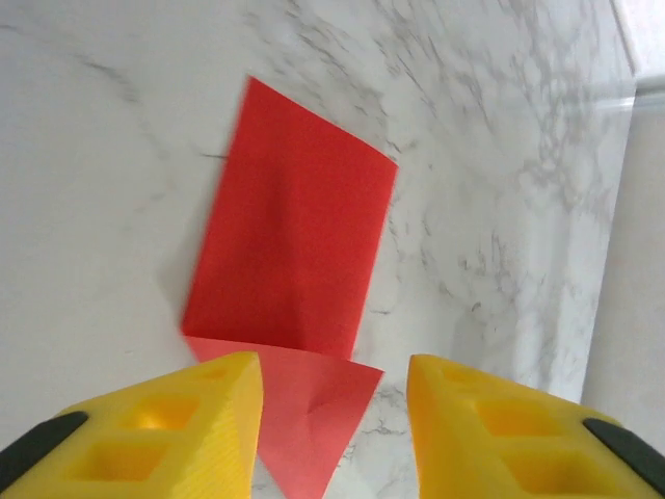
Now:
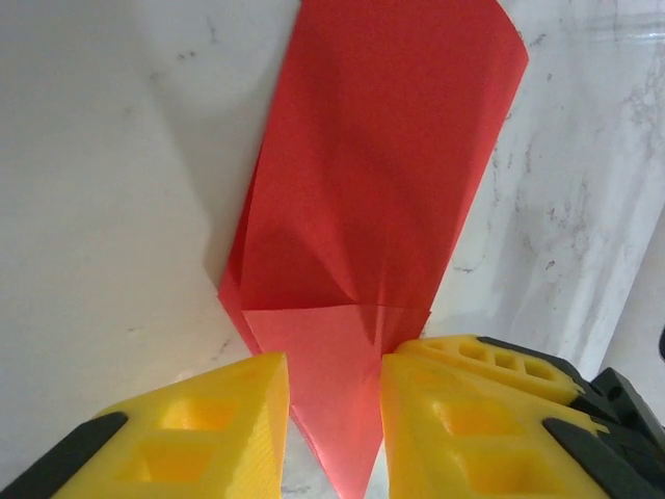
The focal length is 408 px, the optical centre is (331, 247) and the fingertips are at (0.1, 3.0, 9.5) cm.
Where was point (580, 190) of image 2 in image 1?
[492, 244]
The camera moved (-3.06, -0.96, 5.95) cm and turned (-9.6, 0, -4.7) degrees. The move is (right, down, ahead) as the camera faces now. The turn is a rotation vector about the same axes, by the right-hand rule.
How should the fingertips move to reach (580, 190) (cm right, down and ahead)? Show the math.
Same point in image 1: (492, 244)
Lens distortion: small
Without the rotation = (492, 244) rotated by (9.6, 0, 4.7) degrees = (497, 188)
Parallax in x = 497 - 580 = -83 px
Pixels from centre = 497 - 331 = 166 px
Depth = (focal length * move right - pixels from centre * move ahead) / parallax = (408 * (-3.06) - 166 * 5.95) / (-83) = (-1248.48 - 987.7) / (-83) = -2236.18 / (-83) = 26.9 cm
Right of the camera ~ 16.6 cm
Down from the camera ~ -3.8 cm
Offset = (right, down, depth) - fingertips = (16.6, -3.8, 26.9) - (0.1, 3.0, 9.5) = (16.5, -6.8, 17.4) cm
Between the fingers? no
